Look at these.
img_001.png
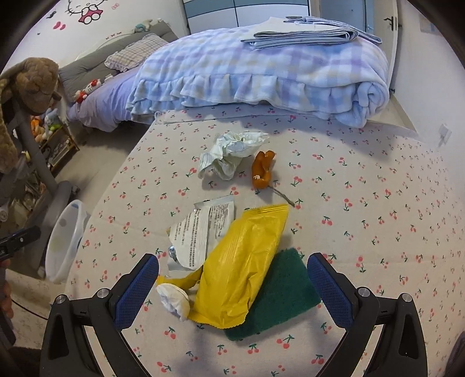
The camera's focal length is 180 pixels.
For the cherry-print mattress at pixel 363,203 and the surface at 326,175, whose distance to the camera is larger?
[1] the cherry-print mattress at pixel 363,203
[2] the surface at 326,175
2
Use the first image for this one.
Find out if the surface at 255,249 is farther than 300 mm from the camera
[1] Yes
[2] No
2
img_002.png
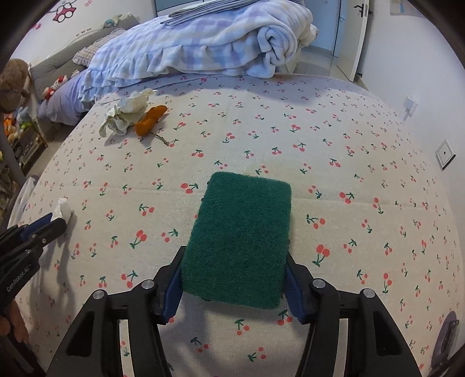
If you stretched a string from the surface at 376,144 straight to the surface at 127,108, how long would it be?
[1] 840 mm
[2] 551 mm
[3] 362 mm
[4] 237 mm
3
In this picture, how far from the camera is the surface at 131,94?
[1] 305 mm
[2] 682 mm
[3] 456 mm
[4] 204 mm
1
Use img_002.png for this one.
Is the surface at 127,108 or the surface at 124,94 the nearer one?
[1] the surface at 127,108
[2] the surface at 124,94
1
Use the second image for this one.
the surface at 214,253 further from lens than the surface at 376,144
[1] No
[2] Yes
1
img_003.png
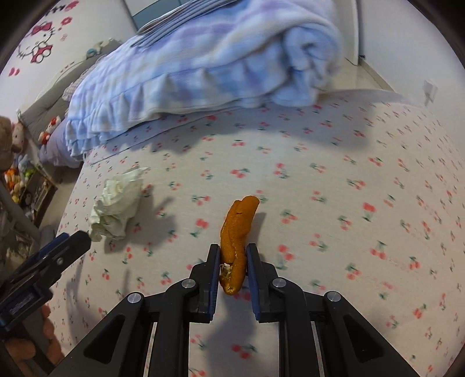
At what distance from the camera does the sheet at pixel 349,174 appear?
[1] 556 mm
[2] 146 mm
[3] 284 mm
2
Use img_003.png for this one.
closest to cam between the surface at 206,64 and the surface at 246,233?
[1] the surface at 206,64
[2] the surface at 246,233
2
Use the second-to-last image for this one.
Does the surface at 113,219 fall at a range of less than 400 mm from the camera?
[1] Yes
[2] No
1
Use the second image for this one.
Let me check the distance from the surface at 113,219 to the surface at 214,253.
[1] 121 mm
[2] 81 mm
1
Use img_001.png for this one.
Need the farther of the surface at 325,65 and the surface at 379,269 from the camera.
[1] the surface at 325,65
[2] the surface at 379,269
1
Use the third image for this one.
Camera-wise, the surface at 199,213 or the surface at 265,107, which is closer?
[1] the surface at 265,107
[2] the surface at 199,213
2
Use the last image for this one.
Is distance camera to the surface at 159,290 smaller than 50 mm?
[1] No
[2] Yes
1
